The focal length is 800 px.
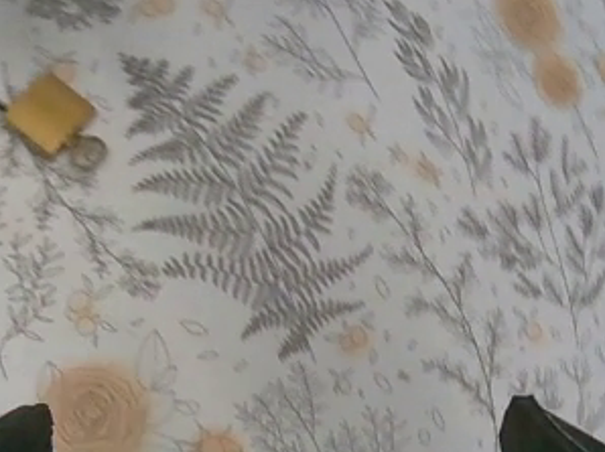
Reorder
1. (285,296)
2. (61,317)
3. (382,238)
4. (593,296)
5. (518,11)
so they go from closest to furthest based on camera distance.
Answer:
(61,317) < (285,296) < (382,238) < (593,296) < (518,11)

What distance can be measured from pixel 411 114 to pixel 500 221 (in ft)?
0.231

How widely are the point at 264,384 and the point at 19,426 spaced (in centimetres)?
22.4

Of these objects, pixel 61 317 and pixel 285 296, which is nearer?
pixel 61 317

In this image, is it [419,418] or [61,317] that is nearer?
[61,317]

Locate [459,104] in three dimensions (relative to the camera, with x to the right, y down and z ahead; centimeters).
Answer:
(8.1, -6.1, 42.2)

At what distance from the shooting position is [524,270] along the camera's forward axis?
40.4 centimetres

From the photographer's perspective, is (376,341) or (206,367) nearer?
(206,367)

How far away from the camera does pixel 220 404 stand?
337 millimetres

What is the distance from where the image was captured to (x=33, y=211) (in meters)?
0.338

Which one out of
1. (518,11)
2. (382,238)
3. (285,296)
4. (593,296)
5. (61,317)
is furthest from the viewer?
(518,11)

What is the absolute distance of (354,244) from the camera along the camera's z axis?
0.379 m

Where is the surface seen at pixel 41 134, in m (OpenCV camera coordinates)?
(-0.109, -0.038, 0.337)

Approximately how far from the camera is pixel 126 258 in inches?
13.55

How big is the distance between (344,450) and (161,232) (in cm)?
12.6

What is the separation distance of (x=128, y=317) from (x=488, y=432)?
0.176 metres

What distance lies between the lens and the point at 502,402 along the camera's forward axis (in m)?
0.378

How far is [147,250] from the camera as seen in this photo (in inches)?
13.71

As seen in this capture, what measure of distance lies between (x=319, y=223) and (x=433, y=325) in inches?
2.86

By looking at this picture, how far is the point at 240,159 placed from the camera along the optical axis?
0.375 meters

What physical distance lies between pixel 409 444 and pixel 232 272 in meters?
0.112

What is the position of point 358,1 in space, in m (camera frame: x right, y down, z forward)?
(0.028, -0.113, 0.421)

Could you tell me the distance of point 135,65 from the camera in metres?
0.373
